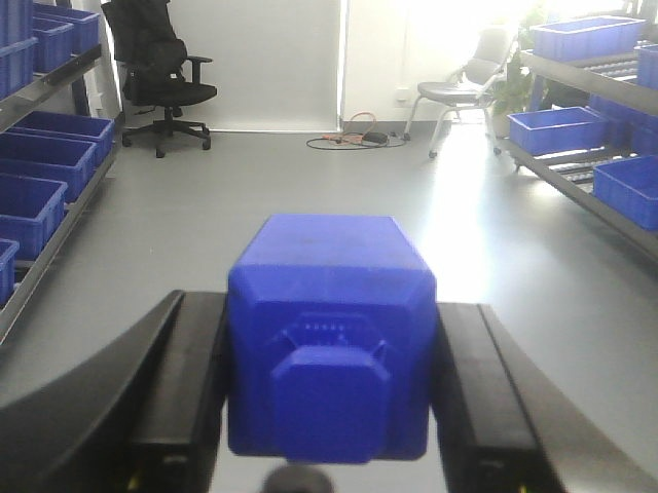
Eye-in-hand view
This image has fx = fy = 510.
Query: So how far is the black office chair @ (159, 72) from the grey chair @ (462, 81), in feet? Number only.
Result: 7.1
Query: How far is it from the point at (373, 248) over to the grey floor @ (308, 176), in feet? Number only.
Result: 9.9
Query: The point at (48, 38) closer than the grey chair @ (462, 81)?
Result: Yes
